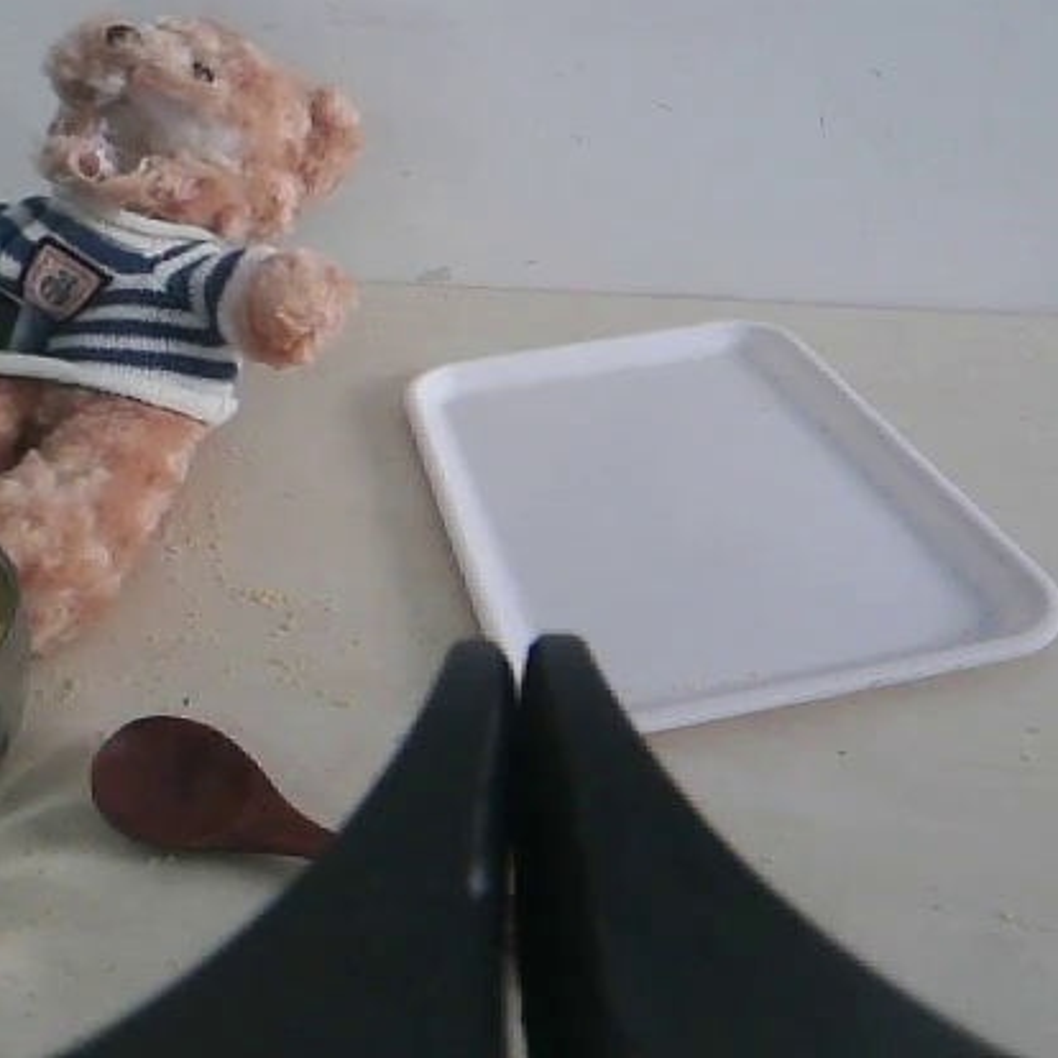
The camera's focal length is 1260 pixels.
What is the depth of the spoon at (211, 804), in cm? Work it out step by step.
Actual size ≈ 3.7 cm
Opposite edges: (209, 849), (216, 732)
Size in the image = √((216 − 209)² + (849 − 732)²) = 117 px
Depth = focal length × actual size ÷ size in the image = 1260 × 3.7 ÷ 117 = 39.8 cm
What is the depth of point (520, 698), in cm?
10.2
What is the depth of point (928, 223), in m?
0.648
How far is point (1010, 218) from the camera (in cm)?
63.8
